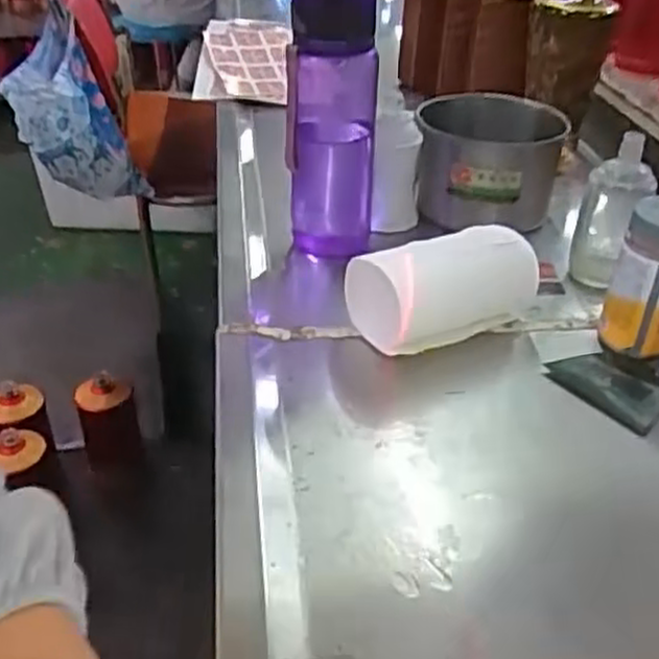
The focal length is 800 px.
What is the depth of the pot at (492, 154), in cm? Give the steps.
Edges: (418, 127), (570, 127)
True size: about 14.5 cm
Size in the image = 570 - 418 = 152 px
Distance = focal length * true size / size in the image = 800 * 14.5 / 152 = 76.3 cm
